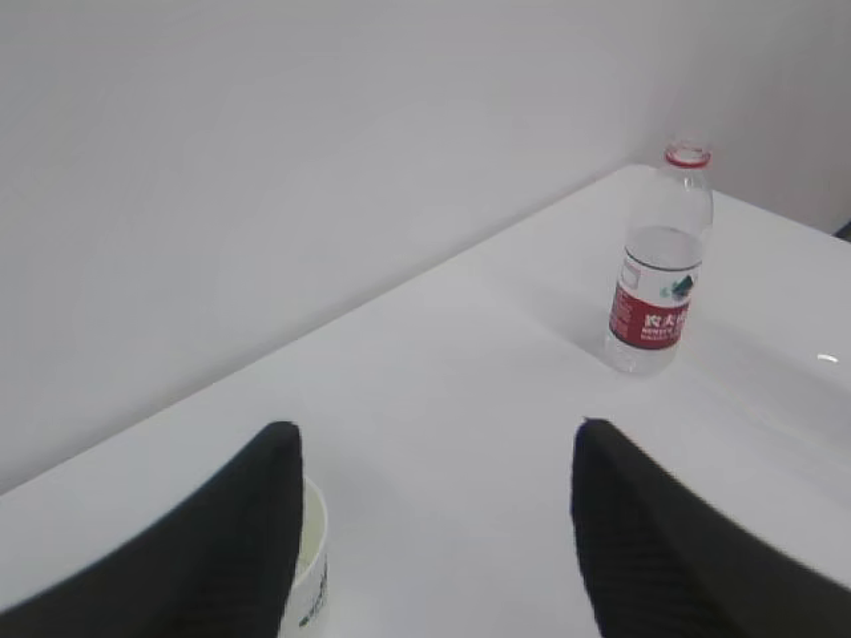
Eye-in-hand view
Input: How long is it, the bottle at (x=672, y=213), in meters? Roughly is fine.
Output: about 0.21 meters
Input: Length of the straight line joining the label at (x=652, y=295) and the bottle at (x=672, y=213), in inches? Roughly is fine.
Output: about 3 inches
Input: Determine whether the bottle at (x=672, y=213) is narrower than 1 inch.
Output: no
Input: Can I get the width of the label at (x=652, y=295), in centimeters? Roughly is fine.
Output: about 6 centimeters
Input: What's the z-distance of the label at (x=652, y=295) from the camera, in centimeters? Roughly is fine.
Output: about 56 centimeters
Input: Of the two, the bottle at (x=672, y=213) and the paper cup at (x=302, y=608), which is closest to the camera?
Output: the paper cup
